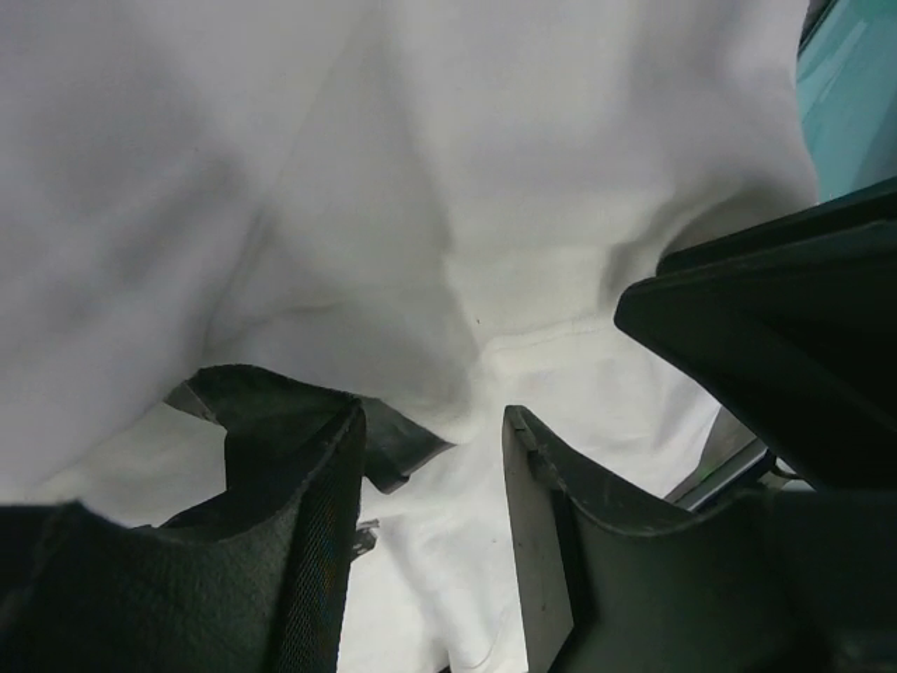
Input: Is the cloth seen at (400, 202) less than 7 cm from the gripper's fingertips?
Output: Yes
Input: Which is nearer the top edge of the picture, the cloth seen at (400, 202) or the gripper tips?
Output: The cloth seen at (400, 202)
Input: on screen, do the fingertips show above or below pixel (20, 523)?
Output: Above
